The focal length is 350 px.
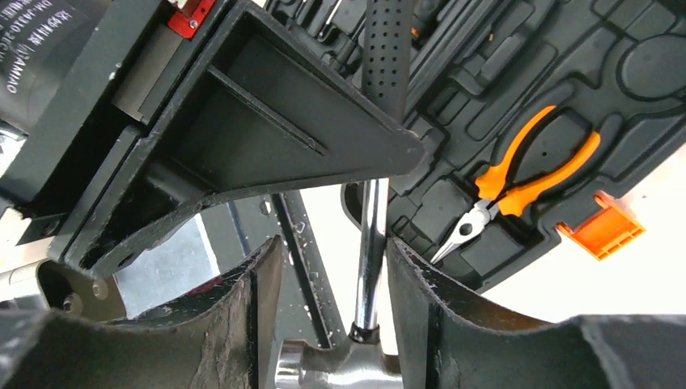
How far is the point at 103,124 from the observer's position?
0.340ft

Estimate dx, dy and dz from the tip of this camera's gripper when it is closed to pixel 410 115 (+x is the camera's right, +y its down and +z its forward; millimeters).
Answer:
(56, -83, 122)

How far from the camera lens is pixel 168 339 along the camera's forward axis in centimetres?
5.0

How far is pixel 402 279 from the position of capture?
4.41 inches

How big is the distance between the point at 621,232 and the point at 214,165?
0.873ft

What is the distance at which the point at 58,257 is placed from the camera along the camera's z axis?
0.104 meters

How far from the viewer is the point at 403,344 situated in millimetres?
111

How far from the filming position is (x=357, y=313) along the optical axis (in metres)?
0.144

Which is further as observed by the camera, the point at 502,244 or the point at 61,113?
the point at 502,244

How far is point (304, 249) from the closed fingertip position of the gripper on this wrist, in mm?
240

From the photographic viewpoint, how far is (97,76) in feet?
0.313

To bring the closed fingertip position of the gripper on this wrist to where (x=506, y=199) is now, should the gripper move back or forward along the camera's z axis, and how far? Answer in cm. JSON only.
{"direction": "forward", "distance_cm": 10.4}

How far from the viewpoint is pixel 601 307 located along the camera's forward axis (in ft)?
0.857

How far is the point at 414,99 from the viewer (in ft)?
0.858

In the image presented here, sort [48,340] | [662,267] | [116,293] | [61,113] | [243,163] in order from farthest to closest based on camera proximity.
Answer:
[662,267] → [116,293] → [243,163] → [61,113] → [48,340]

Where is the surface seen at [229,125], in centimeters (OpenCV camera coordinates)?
(-3.9, -2.4, 12.0)

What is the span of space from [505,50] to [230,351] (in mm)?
244

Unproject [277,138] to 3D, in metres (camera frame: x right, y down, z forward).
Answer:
(-0.023, -0.020, 0.122)

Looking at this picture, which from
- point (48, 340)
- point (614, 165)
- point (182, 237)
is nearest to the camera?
point (48, 340)

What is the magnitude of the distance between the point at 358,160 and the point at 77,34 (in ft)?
0.315

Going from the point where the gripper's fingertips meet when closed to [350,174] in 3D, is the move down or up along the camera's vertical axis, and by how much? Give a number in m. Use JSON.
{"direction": "up", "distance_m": 0.028}

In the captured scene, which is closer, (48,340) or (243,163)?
(48,340)

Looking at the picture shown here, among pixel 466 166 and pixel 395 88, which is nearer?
pixel 395 88

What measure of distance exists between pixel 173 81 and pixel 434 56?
0.198 metres

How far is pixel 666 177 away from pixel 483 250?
125mm

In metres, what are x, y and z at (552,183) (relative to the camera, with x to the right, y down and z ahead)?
(0.143, -0.009, 0.236)

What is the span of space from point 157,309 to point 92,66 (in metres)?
0.069
